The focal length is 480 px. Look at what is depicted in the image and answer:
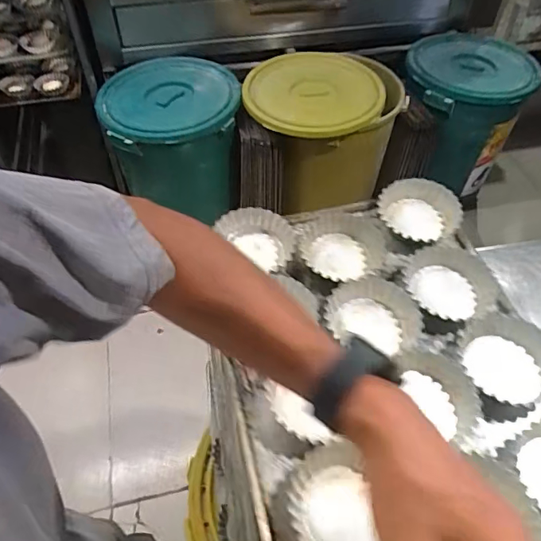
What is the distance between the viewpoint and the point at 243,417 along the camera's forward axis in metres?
0.470

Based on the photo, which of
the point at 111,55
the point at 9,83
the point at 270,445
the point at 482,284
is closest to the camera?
the point at 270,445

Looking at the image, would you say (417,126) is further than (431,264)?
Yes

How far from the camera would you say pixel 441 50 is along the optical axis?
1.602 m

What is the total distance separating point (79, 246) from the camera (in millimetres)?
273

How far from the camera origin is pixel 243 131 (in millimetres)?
1393

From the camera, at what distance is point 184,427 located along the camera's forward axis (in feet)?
4.300

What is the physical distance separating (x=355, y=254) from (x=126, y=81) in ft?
3.839

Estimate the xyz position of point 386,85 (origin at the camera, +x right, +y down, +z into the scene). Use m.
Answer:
(0.346, -0.553, 1.427)

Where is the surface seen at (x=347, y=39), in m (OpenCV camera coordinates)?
(0.260, -0.781, 1.612)

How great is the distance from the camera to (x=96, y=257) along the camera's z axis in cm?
28.0

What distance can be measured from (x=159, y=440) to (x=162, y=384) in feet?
0.500

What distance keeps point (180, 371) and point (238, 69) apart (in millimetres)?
970

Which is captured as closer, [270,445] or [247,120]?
[270,445]

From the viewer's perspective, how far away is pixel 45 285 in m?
0.263

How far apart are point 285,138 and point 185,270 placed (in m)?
1.124

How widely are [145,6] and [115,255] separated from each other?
1282mm

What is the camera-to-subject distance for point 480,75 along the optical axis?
1.502 meters

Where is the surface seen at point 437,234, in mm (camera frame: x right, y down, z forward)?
(207, -45, 591)

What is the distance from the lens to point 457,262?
0.565 meters

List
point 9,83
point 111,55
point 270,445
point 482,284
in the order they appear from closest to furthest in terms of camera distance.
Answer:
point 270,445, point 482,284, point 9,83, point 111,55

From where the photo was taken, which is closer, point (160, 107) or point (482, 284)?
point (482, 284)

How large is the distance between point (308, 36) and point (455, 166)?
666 mm
